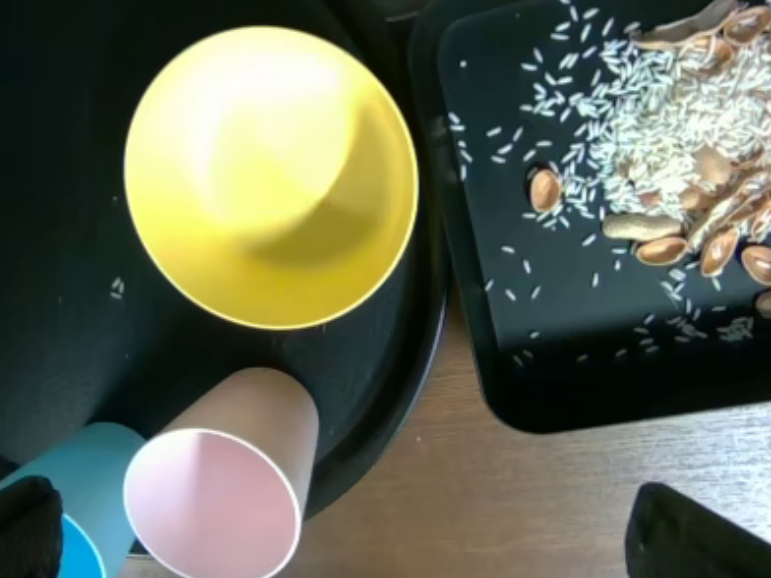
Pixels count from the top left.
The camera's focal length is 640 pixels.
**Width across the yellow bowl at (270, 164), please. Use millimetres. Reply in plain English.**
The yellow bowl at (270, 164): about 127 millimeters.

**Compute the depth of the yellow bowl at (270, 164) in camera coordinates. Use millimetres. Reply in plain English.**
That's 294 millimeters.

